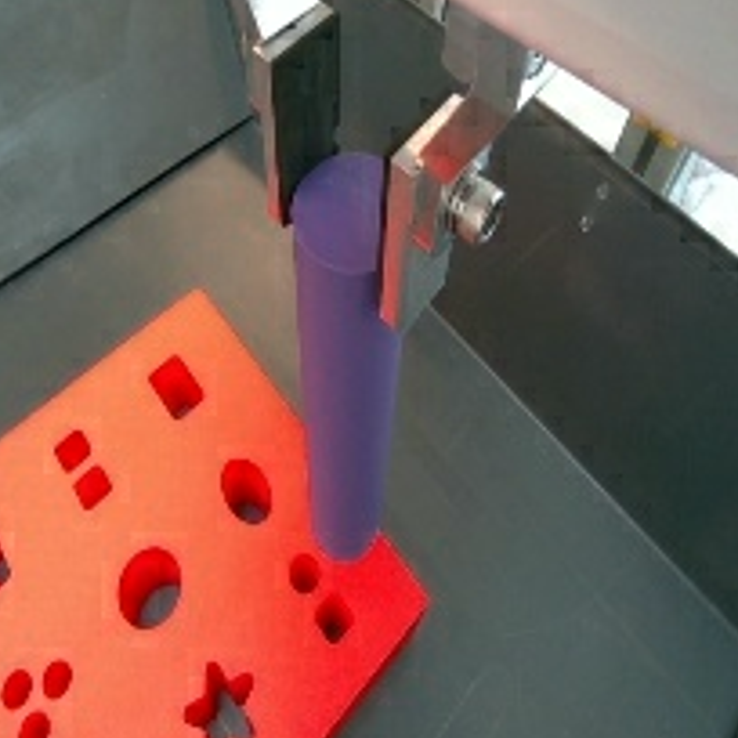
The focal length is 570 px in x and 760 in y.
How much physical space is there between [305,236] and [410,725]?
274 mm

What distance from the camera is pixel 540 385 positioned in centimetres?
43.3

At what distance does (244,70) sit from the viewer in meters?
0.555

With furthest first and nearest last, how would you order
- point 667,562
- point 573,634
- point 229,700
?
1. point 667,562
2. point 573,634
3. point 229,700

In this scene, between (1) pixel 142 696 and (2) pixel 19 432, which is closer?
(1) pixel 142 696

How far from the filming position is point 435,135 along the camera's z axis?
11.9 centimetres

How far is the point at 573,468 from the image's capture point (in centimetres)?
43.0

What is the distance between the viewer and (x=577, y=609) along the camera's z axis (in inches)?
15.16

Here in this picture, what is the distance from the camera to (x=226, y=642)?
0.987ft

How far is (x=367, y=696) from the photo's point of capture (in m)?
0.345

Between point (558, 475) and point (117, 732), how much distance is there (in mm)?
315

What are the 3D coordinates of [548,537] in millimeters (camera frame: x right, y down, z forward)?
(124, 88, 405)

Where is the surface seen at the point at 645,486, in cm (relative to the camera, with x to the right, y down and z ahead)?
(18.8, 6.0, 40.1)

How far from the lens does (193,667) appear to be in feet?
0.961

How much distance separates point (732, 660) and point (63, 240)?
0.549 metres

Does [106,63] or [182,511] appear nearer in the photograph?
[182,511]

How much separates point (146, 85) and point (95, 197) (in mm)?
93

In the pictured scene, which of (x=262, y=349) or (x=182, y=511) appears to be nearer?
(x=182, y=511)

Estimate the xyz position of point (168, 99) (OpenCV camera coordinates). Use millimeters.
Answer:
(-188, -190, 512)

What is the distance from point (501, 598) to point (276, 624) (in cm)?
15.6

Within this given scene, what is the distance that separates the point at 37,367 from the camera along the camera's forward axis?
41.0 centimetres

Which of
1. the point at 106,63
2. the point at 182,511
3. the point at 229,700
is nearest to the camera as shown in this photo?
the point at 229,700

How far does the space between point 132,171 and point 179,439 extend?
0.796 ft
